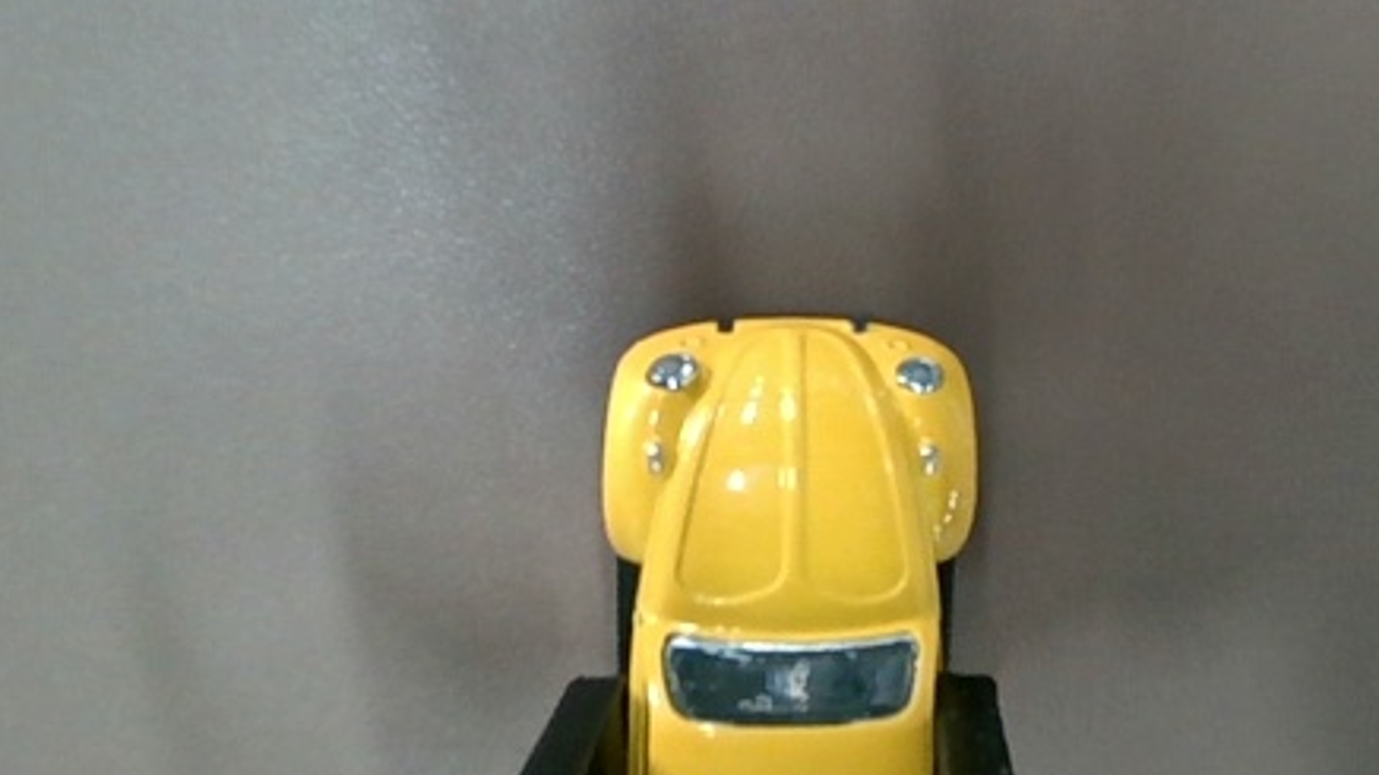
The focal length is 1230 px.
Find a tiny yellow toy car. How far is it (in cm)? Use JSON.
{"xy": [792, 457], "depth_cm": 14.3}
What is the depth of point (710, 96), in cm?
15.7
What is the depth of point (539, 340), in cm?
16.0
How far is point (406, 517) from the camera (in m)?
0.16
